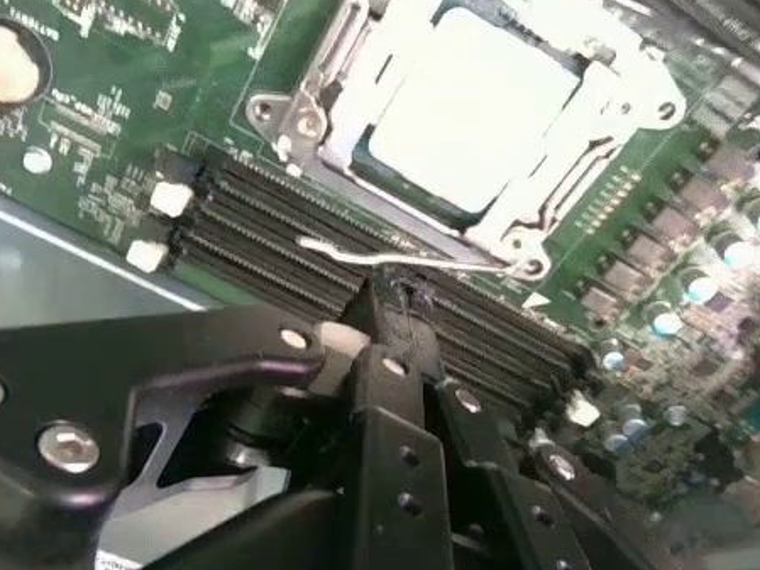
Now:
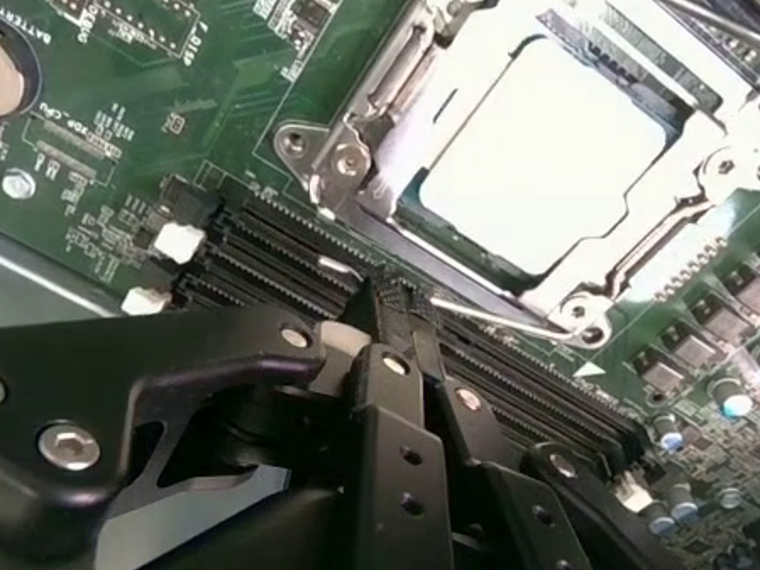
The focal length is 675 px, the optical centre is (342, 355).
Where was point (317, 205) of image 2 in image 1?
[286, 163]
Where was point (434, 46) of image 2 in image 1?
[369, 21]
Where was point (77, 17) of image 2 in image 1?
[78, 16]
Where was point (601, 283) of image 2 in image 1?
[535, 218]
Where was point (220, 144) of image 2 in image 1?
[202, 116]
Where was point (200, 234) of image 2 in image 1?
[188, 191]
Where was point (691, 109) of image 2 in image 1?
[588, 60]
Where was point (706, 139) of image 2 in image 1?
[605, 86]
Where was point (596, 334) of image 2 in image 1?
[537, 266]
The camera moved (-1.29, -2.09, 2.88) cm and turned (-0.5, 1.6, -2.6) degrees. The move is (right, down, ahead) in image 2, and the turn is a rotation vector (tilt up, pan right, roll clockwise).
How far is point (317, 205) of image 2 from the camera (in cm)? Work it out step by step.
In image 1: (286, 163)
Lens distortion: small
Without the rotation = (286, 163) rotated by (0.5, -1.6, 2.6) degrees = (276, 153)
Shift in y = 153 − 205 = -52 px
Pixels from centre = 153 − 355 = -202 px
Depth = (focal length × move down − pixels from centre × move ahead) / shift = (675 × (-2.09) − (-202) × 2.88) / (-52) = (-1410.75 − (-581.76)) / (-52) = -828.99 / (-52) = 15.9 cm
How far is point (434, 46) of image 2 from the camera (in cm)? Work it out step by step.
In image 1: (369, 21)
Lens distortion: small
Without the rotation = (369, 21) rotated by (0.5, -1.6, 2.6) degrees = (366, 15)
Shift in x = 366 − 434 = -68 px
Pixels from centre = 366 − 342 = 24 px
Depth = (focal length × move right − pixels from centre × move ahead) / shift = (675 × (-1.29) − 24 × 2.88) / (-68) = (-870.75 − 69.12) / (-68) = -939.87 / (-68) = 13.8 cm
